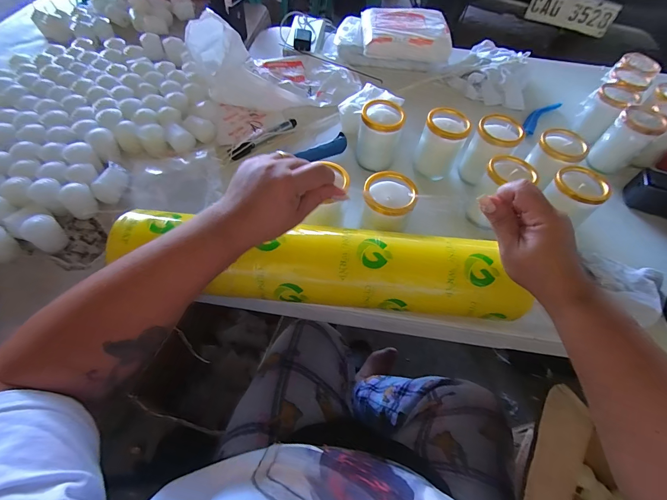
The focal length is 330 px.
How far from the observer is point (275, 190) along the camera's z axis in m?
0.287

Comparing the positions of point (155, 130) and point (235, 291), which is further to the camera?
point (155, 130)

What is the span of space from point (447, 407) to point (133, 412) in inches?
35.14

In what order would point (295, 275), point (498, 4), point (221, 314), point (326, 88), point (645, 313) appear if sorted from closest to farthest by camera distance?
point (295, 275) < point (645, 313) < point (326, 88) < point (221, 314) < point (498, 4)

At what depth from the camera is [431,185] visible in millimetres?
573

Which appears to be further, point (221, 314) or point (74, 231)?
point (221, 314)

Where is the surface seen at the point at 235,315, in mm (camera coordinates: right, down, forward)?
(-316, 212, 1051)

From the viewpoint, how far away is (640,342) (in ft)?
0.835

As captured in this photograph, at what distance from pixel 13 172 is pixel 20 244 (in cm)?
12.0

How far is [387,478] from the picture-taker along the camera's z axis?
0.928ft

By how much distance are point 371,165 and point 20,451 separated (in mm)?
518

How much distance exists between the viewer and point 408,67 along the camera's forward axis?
75.8 centimetres

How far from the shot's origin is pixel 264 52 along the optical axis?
2.783ft

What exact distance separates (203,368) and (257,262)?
2.527 ft

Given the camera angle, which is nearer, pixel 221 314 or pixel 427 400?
pixel 427 400

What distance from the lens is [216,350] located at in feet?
3.346

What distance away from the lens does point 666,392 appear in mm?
244

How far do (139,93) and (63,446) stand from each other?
57.9cm

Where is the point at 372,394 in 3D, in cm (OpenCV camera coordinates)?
(8.8, 32.5, 73.3)

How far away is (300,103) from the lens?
0.640m

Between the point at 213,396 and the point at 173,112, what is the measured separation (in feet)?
2.599

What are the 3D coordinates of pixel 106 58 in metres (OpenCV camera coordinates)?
(-0.448, -0.378, 0.644)

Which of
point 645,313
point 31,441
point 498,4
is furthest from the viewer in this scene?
point 498,4
